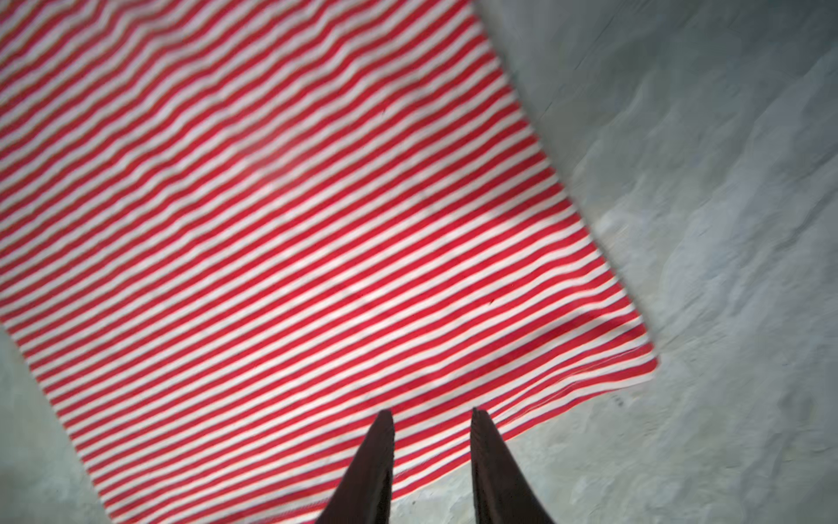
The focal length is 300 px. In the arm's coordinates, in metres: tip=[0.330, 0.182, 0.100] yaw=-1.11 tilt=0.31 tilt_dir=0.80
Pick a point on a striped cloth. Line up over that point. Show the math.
Striped cloth: at (298, 244)
Going straight down, the gripper lands at: (442, 315)
Gap right in the image: about -0.092 m
Gap up in the image: about 0.041 m
Image right, in the arm's axes = (cos(yaw), sin(yaw)) = (cos(-1.11), sin(-1.11)) = (0.445, -0.896)
Image up, in the arm's axes = (-sin(yaw), cos(yaw)) = (0.896, 0.445)
Move = gap right * image right + gap up * image up = -0.092 * (0.445, -0.896) + 0.041 * (0.896, 0.445) = (-0.004, 0.101) m
Target = tip + move = (0.330, 0.182) + (-0.004, 0.101) = (0.326, 0.283) m
Distance to move = sqrt((-0.004)^2 + 0.101^2) = 0.101 m
Already lined up (within 0.02 m)? 0.101 >= 0.02, so no
